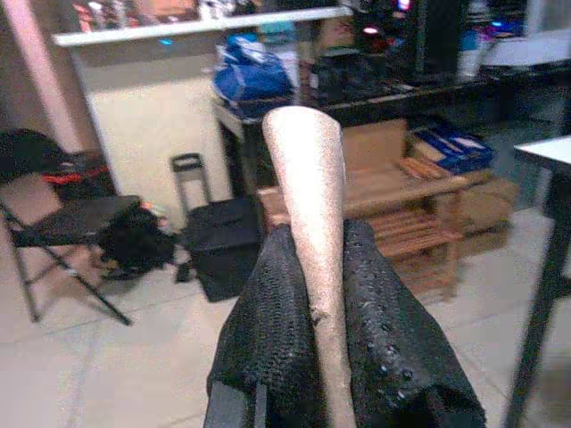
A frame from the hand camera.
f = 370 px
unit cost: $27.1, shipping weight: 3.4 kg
Give the depth of the spot at (312, 230) relative to the camera. About 0.083 m
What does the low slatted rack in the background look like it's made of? Wood
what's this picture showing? A dark two-fingered gripper holding a pale tapered object in a cluttered indoor room.
How much further from the camera does the spot at (69, 387) appear to be than the spot at (302, 262)? About 0.935 m
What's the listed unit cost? $27.1
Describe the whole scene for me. A gripper with dark textured fingers holds a long, pale tan tapered object upright in the middle of the view. Behind it is a cluttered room with a tiled floor, a folding chair on the left, a black case with a pull handle and a low slatted wooden rack. Dark counters and a white-topped ledge at the back are piled with assorted items.
Tell me the distance between the camera and the spot at (289, 83). About 1.392 m
Check if the spot at (440, 335) is closer to camera than the pale tan paper cone at (310, 204). (yes/no) Yes
